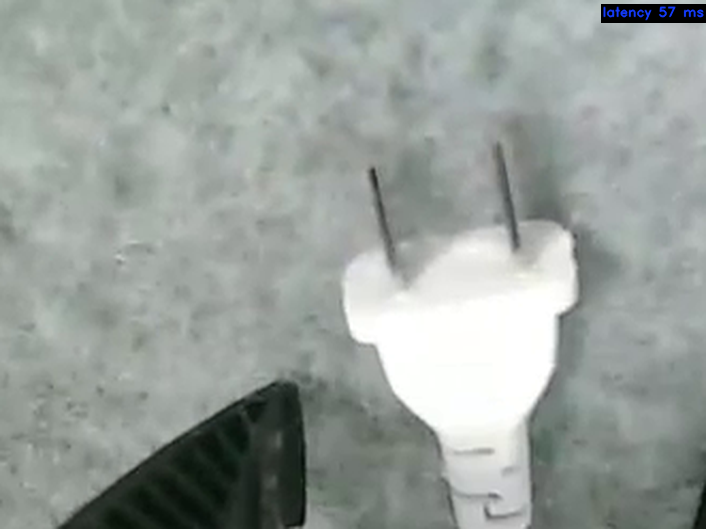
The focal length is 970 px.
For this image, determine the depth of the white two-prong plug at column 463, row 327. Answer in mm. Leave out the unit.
124
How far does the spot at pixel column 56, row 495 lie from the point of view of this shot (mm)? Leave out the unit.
153
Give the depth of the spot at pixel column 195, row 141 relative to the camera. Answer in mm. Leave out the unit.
123
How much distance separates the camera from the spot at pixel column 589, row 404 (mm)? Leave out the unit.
141
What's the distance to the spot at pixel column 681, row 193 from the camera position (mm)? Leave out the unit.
124
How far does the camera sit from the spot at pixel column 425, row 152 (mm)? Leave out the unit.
123
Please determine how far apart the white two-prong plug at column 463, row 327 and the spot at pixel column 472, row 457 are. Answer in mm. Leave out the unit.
22
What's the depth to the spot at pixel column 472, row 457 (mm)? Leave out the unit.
135
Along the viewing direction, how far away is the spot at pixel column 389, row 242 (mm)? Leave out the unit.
127
